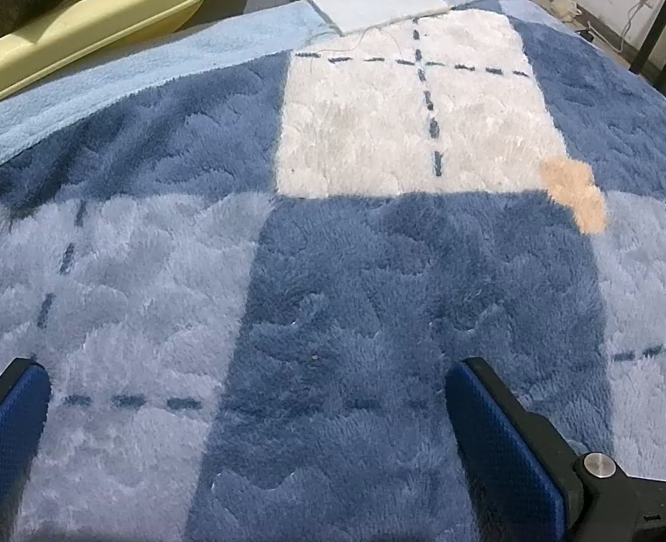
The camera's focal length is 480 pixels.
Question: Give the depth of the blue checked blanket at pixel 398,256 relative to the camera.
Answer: Approximately 13.2cm.

